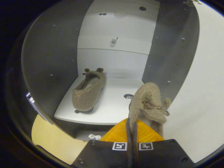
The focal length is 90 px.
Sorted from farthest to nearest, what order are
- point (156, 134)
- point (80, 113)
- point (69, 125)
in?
point (69, 125), point (80, 113), point (156, 134)

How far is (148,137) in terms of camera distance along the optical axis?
7.3cm

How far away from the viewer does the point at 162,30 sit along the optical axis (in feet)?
0.788

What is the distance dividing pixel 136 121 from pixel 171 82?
0.173 metres

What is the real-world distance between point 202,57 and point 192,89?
0.087 meters

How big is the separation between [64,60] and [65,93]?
13.6 centimetres

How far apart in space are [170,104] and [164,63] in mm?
160

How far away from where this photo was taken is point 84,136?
12.09 inches

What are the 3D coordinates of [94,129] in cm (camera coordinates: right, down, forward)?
(-9.8, 24.1, 35.3)

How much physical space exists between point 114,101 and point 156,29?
16.04 inches

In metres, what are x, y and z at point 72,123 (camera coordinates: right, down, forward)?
(-0.192, 0.194, 0.317)

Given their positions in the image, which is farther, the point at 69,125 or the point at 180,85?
the point at 69,125

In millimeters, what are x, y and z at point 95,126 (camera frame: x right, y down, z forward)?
(-92, 232, 368)

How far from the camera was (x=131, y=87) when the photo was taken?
37.1 cm

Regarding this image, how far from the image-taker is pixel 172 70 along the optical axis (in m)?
0.203

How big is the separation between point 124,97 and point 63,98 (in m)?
0.224

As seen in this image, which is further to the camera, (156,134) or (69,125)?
(69,125)

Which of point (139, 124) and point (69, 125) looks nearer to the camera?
point (139, 124)

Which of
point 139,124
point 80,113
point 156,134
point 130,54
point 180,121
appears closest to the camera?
point 156,134

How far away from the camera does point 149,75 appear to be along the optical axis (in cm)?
35.6

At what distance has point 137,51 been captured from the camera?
1.206 ft

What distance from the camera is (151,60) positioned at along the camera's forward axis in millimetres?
341

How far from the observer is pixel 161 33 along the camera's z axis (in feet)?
0.827
